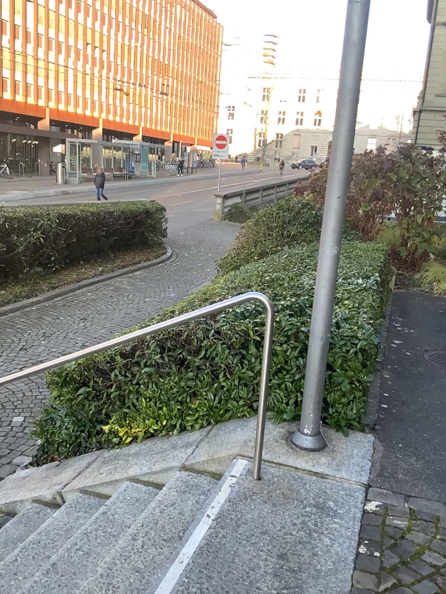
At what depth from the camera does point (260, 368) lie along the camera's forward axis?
2666 mm

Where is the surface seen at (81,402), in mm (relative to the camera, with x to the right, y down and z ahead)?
(-1070, 799, 4239)

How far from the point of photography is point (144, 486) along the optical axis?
3187 millimetres

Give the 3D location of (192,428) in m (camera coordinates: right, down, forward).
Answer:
(-0.21, 0.90, 3.81)

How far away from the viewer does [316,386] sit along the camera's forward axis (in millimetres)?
3198

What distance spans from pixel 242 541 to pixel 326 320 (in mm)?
1311

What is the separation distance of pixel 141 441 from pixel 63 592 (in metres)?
1.51

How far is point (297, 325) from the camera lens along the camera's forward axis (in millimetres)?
4147

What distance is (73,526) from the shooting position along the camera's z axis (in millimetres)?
3012

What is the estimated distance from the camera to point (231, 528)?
8.08 feet

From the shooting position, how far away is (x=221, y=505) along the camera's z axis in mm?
2616

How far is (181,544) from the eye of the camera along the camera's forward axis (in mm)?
2463

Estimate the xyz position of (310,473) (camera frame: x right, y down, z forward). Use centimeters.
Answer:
(47, 94, 296)

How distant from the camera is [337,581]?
7.15ft

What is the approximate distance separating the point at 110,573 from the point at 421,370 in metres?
3.29

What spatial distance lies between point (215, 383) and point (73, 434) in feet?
4.08

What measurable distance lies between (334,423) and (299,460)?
0.47 metres
